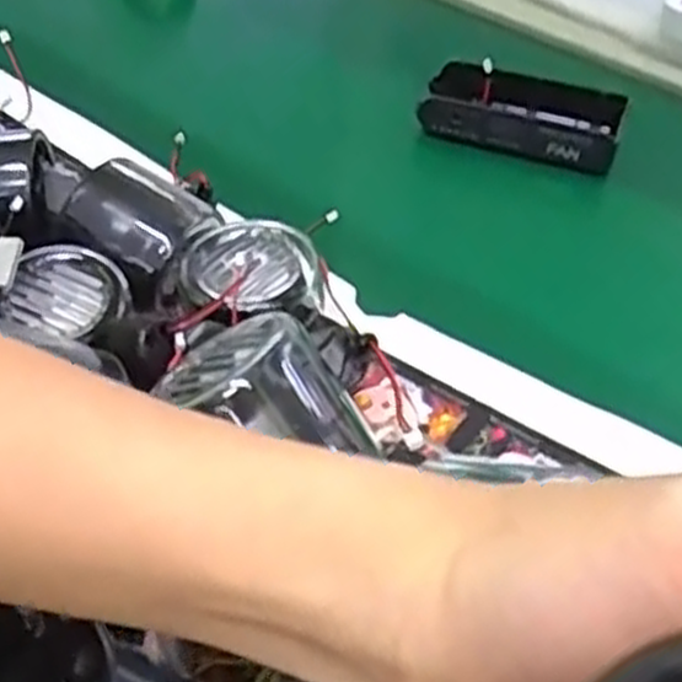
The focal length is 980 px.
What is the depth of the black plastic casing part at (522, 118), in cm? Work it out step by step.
Edges: (427, 91), (617, 137)
Physical size ≈ 10.6 cm
Size in pixels = √((617 - 427)² + (137 - 91)²) = 195 px
Distance from the camera = focal length · physical size / size in pixels = 980 · 10.6 / 195 = 53.3 cm
